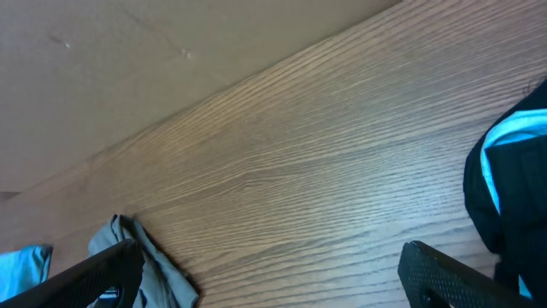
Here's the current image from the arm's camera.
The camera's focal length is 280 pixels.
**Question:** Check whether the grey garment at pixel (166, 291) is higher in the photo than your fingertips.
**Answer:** No.

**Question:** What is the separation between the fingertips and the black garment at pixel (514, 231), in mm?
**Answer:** 227 millimetres.

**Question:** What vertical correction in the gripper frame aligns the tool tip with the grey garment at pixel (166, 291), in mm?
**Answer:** 279 millimetres down.

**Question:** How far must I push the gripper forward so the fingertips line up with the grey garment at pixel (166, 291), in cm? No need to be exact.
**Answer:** 21 centimetres.

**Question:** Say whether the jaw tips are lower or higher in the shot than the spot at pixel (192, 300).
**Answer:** Higher.

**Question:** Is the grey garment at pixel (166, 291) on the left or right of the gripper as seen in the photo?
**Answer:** Left.

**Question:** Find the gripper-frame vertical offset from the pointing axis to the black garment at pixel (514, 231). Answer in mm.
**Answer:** 74 millimetres down.

